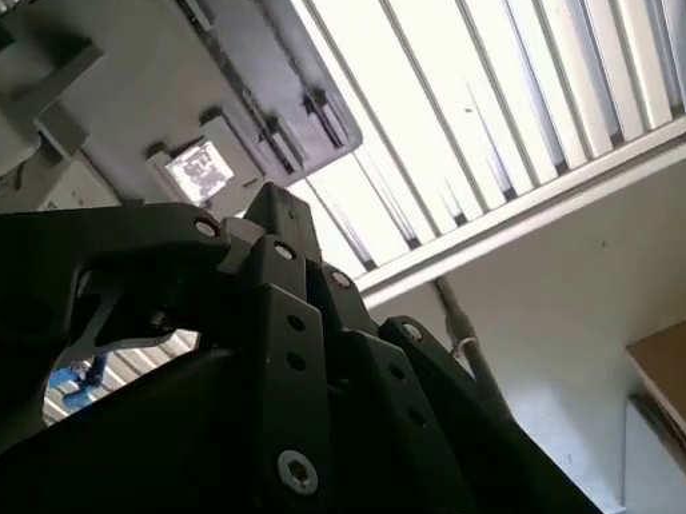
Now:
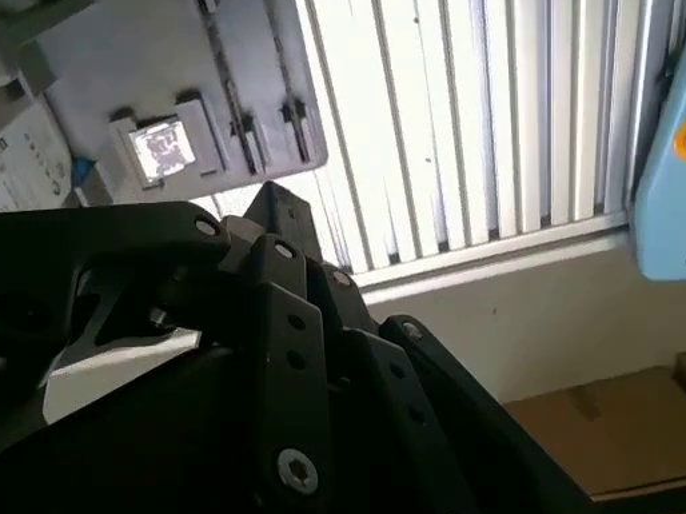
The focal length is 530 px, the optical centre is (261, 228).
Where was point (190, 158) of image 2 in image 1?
[228, 173]
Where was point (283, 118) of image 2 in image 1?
[306, 110]
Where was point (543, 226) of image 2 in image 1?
[617, 145]
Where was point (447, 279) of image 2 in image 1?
[524, 227]
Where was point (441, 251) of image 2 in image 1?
[508, 200]
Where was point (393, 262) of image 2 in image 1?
[459, 223]
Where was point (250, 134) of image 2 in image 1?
[277, 135]
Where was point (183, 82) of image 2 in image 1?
[202, 103]
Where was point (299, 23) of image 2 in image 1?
[297, 15]
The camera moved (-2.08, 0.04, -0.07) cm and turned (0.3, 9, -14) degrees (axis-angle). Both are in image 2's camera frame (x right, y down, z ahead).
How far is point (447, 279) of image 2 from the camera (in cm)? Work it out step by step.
Same point in image 1: (524, 227)
Lens distortion: small
With the camera's turn undone = (524, 227) rotated by (-0.3, -9, 14) degrees = (421, 280)
Disparity in x = 421 - 447 = -26 px
Pixels from centre = 421 - 261 = 160 px
Depth = (focal length · move right - pixels from centre · move ahead) / disparity = (530 · (-2.08) - 160 · (-0.07)) / (-26) = (-1102.4 - (-11.2)) / (-26) = -1091.2 / (-26) = 42.0 cm
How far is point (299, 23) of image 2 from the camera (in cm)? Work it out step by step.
Same point in image 1: (297, 15)
Lens distortion: small
With the camera's turn undone = (297, 15) rotated by (-0.3, -9, 14) degrees = (264, 24)
Disparity in x = 264 - 299 = -35 px
Pixels from centre = 264 - 261 = 3 px
Depth = (focal length · move right - pixels from centre · move ahead) / disparity = (530 · (-2.08) - 3 · (-0.07)) / (-35) = (-1102.4 - (-0.21)) / (-35) = -1102.19 / (-35) = 31.5 cm
